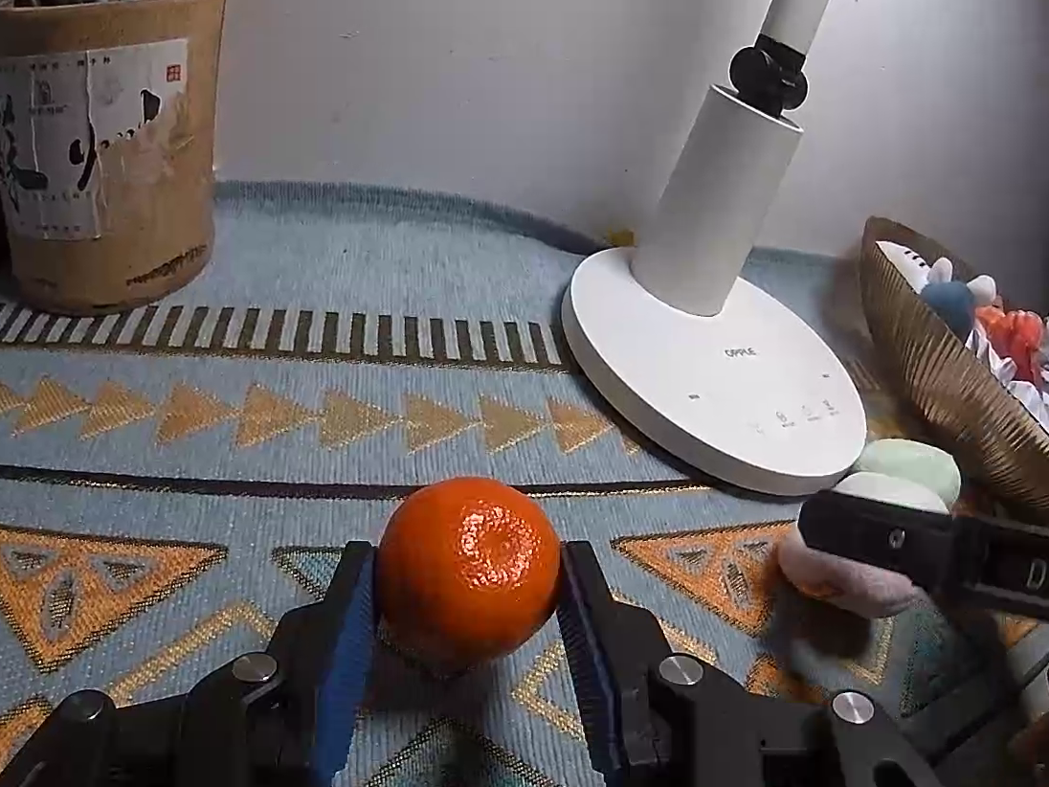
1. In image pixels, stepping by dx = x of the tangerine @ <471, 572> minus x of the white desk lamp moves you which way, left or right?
Left
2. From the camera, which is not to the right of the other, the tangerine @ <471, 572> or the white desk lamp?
The tangerine
